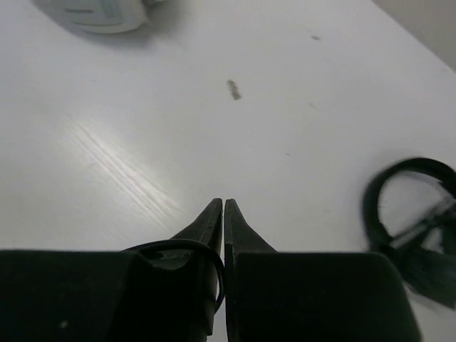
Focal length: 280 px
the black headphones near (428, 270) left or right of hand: right
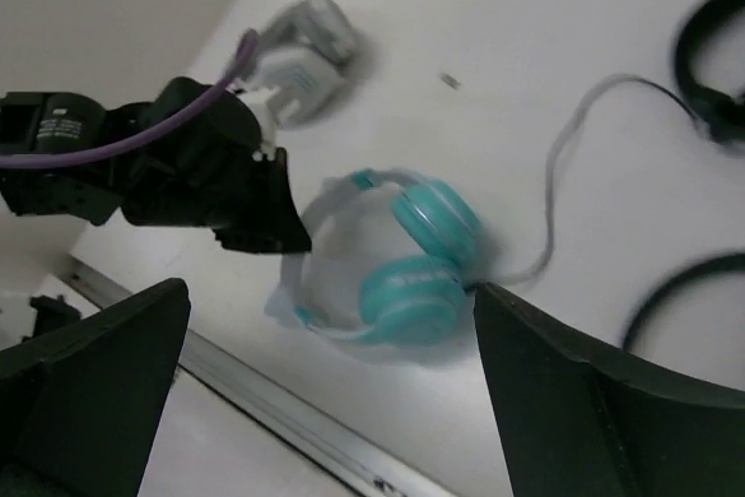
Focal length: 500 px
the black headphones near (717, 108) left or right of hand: right
